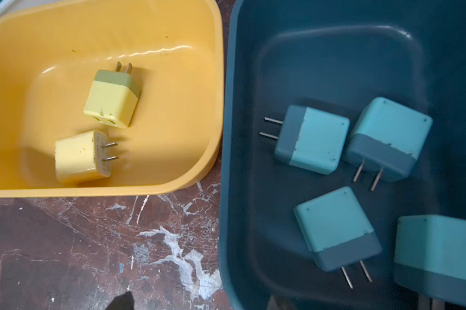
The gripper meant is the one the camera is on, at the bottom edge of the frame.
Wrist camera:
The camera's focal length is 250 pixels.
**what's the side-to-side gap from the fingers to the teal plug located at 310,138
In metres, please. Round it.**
0.08 to the right

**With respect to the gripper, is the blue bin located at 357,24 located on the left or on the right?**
right

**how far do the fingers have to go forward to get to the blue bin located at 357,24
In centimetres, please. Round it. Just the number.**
18

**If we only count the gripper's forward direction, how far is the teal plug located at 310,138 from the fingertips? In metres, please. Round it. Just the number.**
0.11

